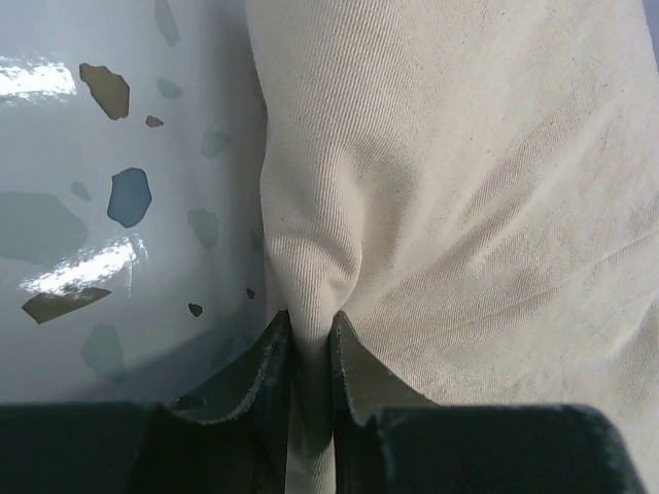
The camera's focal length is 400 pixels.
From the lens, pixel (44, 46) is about 85 millimetres away.
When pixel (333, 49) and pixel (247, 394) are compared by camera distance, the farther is pixel (333, 49).
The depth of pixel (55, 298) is 90 millimetres.
